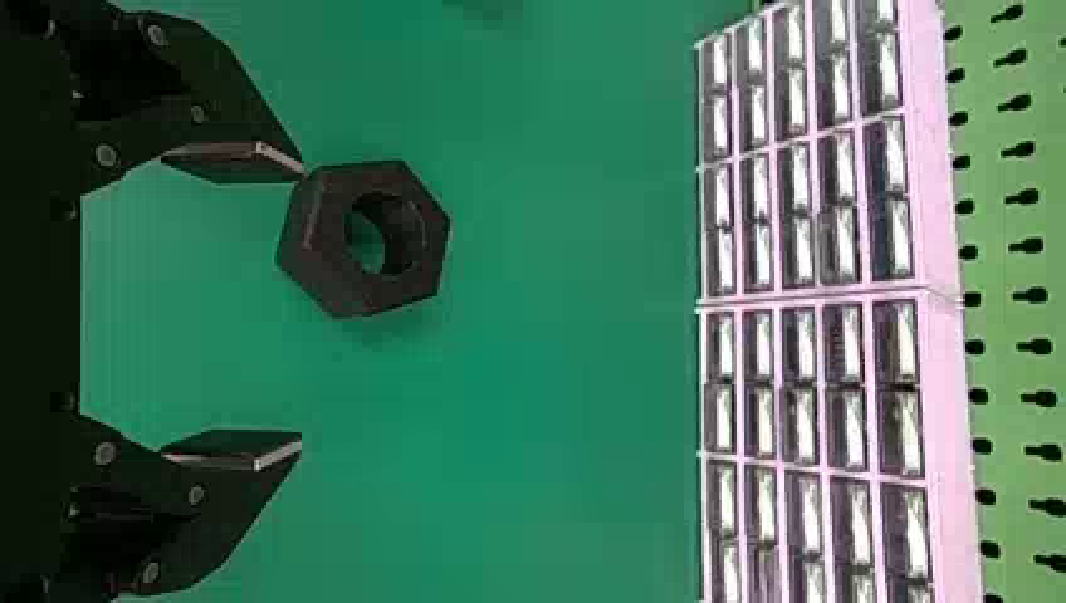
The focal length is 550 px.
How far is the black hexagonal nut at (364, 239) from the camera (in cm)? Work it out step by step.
Physical size ≈ 9.8 cm
Edge pixels: (279, 246), (449, 233)
Size in pixels = √((449 - 279)² + (246 - 233)²) = 170 px
Depth = focal length · physical size / size in pixels = 550 · 9.8 / 170 = 31.7 cm
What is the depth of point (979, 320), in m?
0.555
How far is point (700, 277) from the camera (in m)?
0.630
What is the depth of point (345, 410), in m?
0.344
